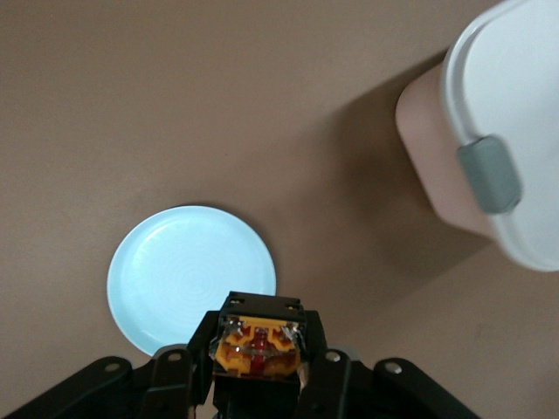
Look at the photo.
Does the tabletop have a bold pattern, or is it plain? The tabletop is plain brown with no bold pattern.
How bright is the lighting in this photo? Fairly dim, with soft shadows
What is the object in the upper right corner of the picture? A pink container with a white lid
Estimate depth: the light blue plate at pixel <175, 275>. Tell me briefly. I'd estimate 15 in.
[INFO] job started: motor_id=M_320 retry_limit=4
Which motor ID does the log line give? M_320
